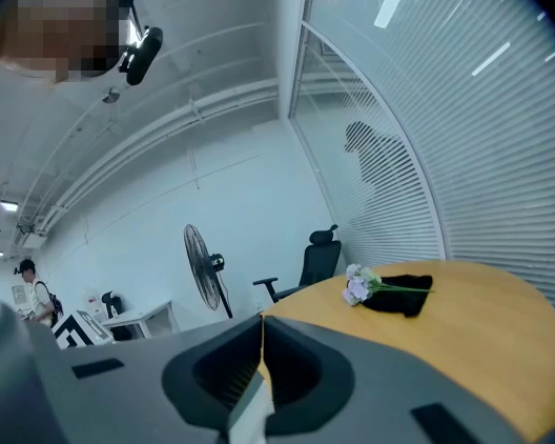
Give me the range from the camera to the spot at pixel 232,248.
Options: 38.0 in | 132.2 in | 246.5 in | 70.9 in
70.9 in
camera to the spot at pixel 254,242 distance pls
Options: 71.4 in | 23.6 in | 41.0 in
71.4 in
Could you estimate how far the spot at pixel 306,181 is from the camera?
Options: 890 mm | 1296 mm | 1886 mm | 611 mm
1886 mm
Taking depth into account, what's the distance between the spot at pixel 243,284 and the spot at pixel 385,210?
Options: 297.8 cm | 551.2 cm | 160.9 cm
160.9 cm
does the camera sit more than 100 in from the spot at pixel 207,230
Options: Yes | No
No
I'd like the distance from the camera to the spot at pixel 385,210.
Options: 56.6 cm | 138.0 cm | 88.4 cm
88.4 cm
